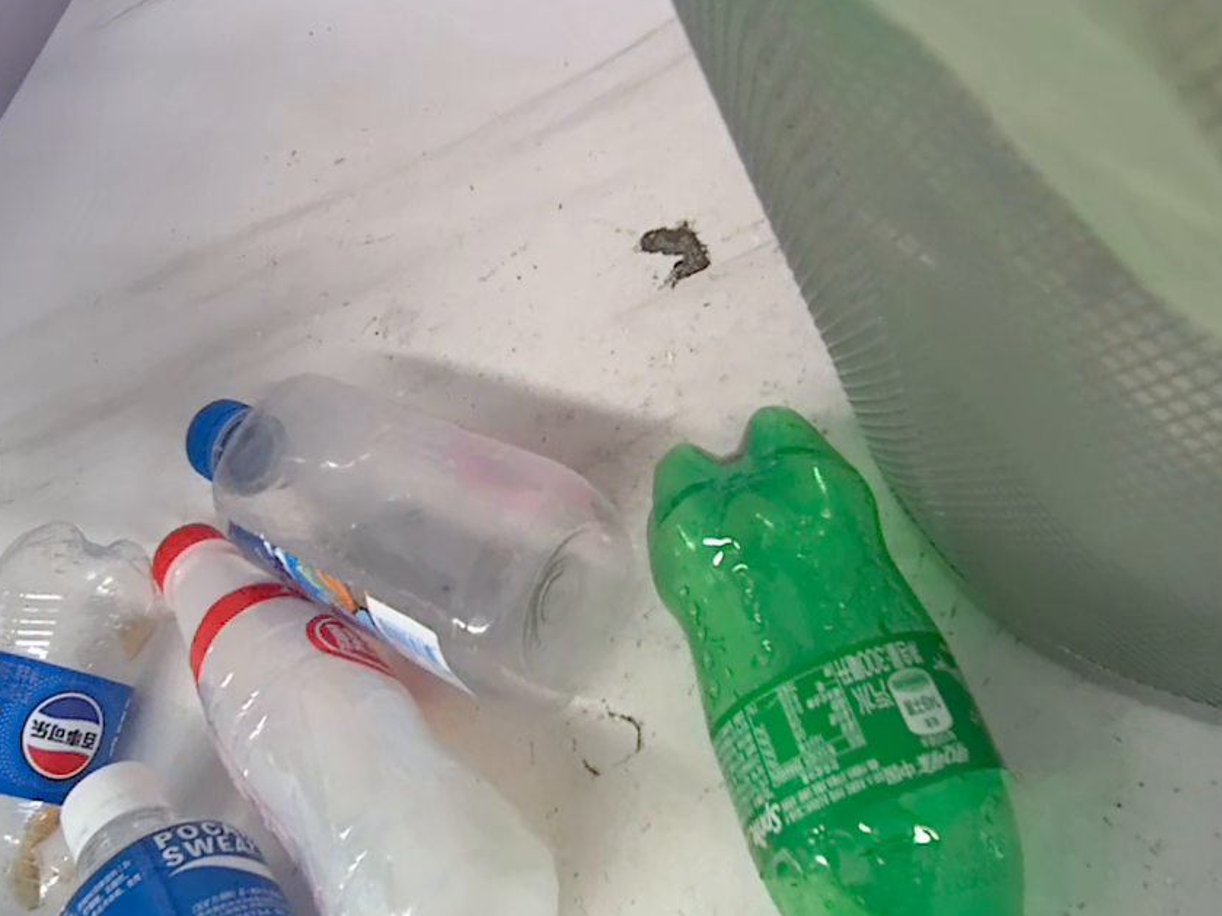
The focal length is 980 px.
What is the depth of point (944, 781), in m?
0.203
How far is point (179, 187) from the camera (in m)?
0.534
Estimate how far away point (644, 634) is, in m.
0.306
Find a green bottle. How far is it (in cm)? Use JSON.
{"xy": [844, 743], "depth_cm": 20.9}
